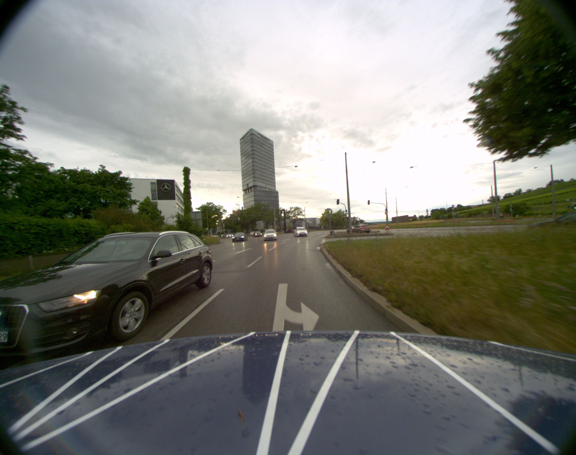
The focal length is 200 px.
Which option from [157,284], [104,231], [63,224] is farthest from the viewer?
[104,231]

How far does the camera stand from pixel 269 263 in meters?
9.68

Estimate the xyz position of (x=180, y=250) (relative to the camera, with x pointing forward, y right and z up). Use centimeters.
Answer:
(533, -286, -54)

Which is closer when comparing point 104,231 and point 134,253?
point 134,253

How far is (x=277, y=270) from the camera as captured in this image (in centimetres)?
804

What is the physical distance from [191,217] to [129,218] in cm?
622

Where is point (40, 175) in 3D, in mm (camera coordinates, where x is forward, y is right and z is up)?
(12287, -15117, 3269)

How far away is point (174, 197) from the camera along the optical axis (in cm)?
7372

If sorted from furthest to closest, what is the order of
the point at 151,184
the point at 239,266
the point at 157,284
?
the point at 151,184 → the point at 239,266 → the point at 157,284

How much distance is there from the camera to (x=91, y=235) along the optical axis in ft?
51.9

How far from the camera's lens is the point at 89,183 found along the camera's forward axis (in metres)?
29.7

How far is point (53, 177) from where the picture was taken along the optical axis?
13142 mm

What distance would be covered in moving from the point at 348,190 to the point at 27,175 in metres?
29.6

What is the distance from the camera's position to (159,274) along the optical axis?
3686 mm

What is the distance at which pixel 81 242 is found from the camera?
15037 millimetres

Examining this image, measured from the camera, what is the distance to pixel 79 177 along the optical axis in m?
31.0

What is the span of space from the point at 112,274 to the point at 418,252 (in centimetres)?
824

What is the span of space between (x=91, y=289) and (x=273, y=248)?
44.3 feet

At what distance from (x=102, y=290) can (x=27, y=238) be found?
13.8m

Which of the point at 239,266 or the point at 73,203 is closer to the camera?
the point at 239,266

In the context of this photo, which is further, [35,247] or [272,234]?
[272,234]

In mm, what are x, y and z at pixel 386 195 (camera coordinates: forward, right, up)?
(59341, 28678, 10002)

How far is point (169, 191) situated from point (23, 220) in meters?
70.0
